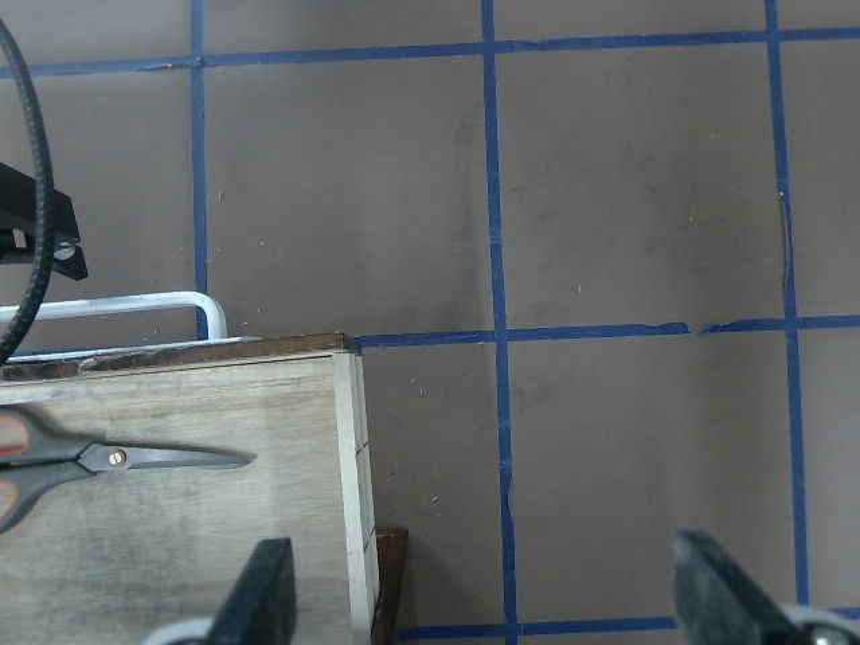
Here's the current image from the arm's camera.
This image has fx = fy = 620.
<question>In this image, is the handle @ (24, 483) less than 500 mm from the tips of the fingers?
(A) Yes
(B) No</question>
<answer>(A) Yes</answer>
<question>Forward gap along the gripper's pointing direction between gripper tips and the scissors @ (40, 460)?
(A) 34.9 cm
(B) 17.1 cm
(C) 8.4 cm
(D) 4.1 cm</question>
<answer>(B) 17.1 cm</answer>
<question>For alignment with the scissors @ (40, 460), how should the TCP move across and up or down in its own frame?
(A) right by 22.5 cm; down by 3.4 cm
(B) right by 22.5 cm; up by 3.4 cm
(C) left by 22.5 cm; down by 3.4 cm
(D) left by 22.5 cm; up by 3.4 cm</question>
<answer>(C) left by 22.5 cm; down by 3.4 cm</answer>
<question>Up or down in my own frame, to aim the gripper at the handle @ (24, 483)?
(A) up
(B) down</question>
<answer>(B) down</answer>
